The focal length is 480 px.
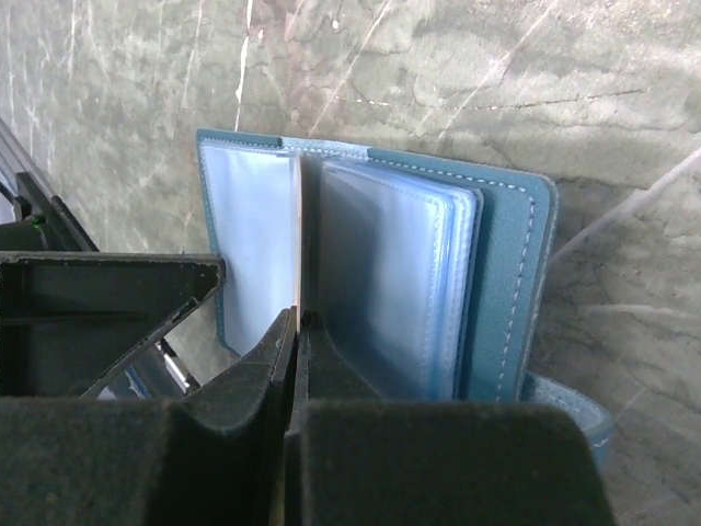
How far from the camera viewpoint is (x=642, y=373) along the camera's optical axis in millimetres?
103

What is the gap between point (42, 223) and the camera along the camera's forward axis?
0.397 m

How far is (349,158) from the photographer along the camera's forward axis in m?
0.137

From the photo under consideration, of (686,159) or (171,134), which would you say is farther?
(171,134)

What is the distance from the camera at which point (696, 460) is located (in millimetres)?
100

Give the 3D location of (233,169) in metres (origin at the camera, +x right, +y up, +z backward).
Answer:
(-0.043, 0.034, -0.171)

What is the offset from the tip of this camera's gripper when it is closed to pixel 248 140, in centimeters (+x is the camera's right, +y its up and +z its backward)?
(-2.0, 6.0, -1.4)

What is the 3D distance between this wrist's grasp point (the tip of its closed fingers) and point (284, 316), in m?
0.016

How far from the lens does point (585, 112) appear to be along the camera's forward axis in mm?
99

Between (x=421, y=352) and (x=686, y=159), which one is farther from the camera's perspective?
(x=421, y=352)

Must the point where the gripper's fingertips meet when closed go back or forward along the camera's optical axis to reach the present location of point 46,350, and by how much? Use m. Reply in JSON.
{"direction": "forward", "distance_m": 0.024}

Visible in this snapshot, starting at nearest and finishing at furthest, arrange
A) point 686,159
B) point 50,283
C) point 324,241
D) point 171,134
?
point 686,159
point 324,241
point 50,283
point 171,134

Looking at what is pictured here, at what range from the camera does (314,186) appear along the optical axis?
14.6cm

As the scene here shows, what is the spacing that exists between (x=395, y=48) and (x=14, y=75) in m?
0.440

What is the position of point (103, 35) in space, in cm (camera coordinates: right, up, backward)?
(-13.7, 12.6, -25.2)

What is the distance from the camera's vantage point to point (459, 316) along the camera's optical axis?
4.50 inches

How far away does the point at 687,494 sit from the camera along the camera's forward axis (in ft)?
0.338

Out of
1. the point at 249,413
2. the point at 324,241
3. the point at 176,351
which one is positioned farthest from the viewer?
the point at 176,351

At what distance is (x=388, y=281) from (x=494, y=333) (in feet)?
0.103

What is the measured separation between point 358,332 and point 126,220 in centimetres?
21.3

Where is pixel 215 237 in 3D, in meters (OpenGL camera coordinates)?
(-0.057, 0.011, -0.194)

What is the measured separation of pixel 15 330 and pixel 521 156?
0.584 ft

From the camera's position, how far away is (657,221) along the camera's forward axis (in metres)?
0.095

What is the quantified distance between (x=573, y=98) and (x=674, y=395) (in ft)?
0.209

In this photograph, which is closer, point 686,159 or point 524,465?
point 524,465

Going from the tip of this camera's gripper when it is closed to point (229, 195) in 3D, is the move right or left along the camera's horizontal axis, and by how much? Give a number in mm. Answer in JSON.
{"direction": "left", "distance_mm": 31}

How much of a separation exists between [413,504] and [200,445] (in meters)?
0.020
